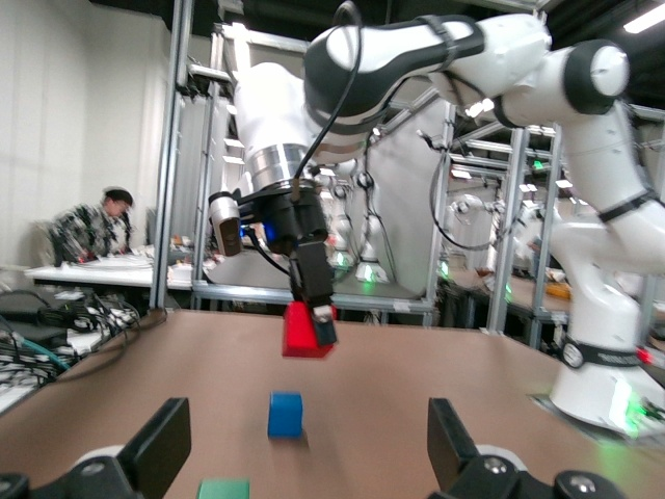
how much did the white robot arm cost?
can't tell from the photo
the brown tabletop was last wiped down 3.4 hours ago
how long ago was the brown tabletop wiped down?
3.4 hours ago
Quick one: the surface at (404, 264) nearer the lens than the surface at (194, 446)? (Y/N)
N.
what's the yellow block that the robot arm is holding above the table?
the block the arm is holding is actually red, not yellow.
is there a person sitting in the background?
yes, on the left
